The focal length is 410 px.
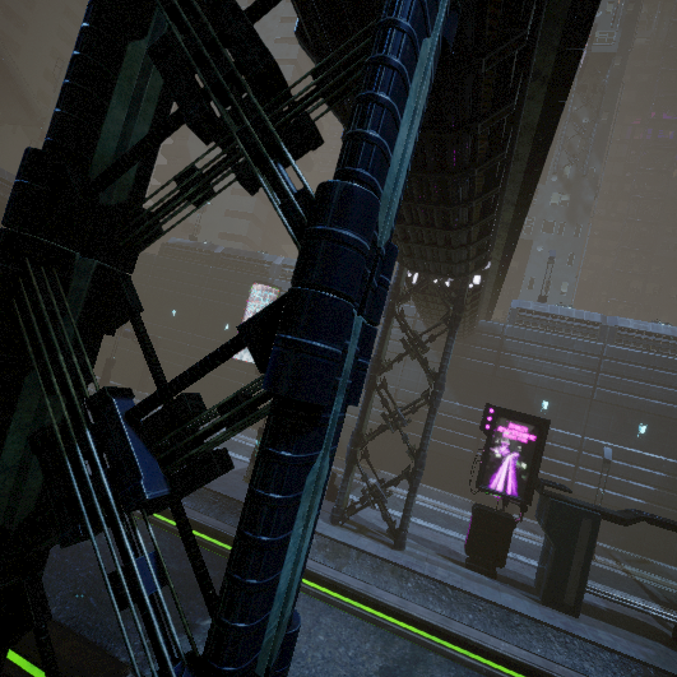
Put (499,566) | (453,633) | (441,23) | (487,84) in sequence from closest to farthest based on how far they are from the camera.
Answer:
(441,23) < (487,84) < (453,633) < (499,566)

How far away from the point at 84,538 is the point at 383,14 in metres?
3.97

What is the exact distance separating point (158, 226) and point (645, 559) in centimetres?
3056

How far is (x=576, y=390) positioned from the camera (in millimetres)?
25805

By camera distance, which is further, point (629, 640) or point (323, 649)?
point (629, 640)

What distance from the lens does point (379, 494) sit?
599 inches

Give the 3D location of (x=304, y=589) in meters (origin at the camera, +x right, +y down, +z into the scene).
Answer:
(-1.06, 7.72, 12.26)

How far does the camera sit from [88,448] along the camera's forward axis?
8.97 ft

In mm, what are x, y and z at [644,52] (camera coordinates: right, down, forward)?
(48105, -44788, 65745)

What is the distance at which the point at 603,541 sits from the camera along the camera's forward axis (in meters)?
24.2

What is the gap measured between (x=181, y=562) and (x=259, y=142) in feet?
43.2

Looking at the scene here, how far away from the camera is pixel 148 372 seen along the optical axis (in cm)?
3497

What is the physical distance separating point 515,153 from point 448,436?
2077 centimetres

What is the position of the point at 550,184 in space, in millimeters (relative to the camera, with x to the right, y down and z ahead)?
(21649, -15719, 42292)

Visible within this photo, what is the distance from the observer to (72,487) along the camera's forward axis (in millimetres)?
2760

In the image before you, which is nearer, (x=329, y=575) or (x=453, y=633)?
(x=453, y=633)

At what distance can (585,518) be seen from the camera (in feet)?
43.9

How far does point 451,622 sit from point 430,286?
38.6 ft

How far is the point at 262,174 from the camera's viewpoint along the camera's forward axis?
9.60 feet

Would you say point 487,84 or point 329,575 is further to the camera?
point 329,575

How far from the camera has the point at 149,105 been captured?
3.96 meters

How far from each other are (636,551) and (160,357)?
121ft

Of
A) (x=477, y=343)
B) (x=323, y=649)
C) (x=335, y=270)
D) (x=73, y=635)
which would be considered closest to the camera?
(x=335, y=270)
